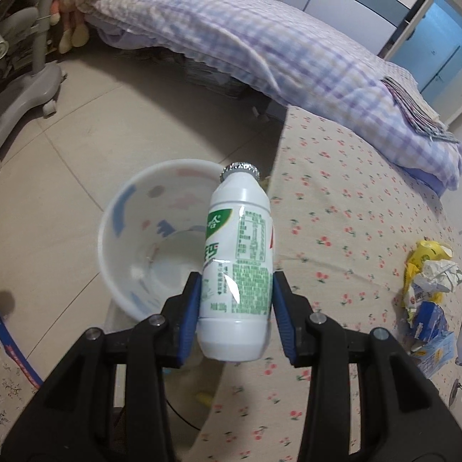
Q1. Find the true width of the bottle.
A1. About 3.7 cm.

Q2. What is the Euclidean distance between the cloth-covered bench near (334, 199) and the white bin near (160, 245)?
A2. About 29.4 cm.

